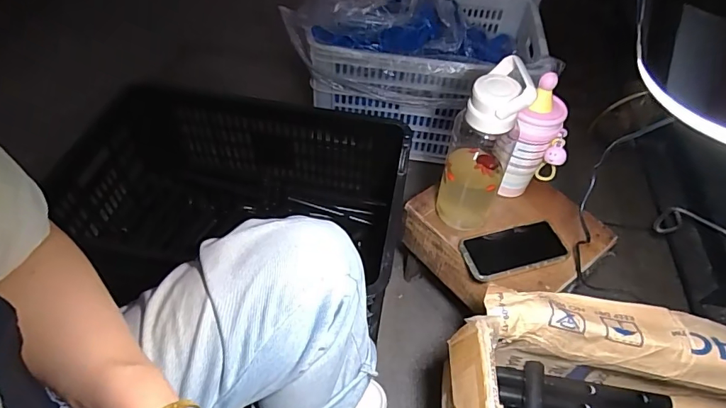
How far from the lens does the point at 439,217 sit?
750 mm

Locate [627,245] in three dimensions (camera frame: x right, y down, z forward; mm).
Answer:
(633, 99, 1075)

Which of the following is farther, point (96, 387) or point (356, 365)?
point (356, 365)

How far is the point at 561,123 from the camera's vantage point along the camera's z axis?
0.669 m

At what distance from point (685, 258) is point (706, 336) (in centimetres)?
45.5

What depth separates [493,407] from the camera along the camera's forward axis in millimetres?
452

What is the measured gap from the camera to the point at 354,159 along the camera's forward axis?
869 millimetres

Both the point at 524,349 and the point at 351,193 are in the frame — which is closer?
the point at 524,349

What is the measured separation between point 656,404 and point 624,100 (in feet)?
2.546

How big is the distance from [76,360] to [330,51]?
0.784 meters

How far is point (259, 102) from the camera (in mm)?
807

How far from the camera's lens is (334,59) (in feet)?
3.151

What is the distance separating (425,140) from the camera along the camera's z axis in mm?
1120

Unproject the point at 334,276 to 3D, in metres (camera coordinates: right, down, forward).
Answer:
(-0.029, 0.073, 0.450)

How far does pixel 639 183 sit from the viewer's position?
1.062 metres

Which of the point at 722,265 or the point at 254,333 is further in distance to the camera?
the point at 722,265

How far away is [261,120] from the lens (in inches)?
32.40

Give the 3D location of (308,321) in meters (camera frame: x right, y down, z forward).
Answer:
(-0.055, 0.119, 0.451)

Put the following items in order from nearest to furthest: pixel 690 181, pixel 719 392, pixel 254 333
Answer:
pixel 254 333, pixel 719 392, pixel 690 181

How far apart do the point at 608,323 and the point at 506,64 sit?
0.341m

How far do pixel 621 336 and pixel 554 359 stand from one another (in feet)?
0.293

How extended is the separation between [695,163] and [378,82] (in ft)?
2.279

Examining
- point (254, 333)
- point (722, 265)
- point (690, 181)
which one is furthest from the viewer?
point (690, 181)
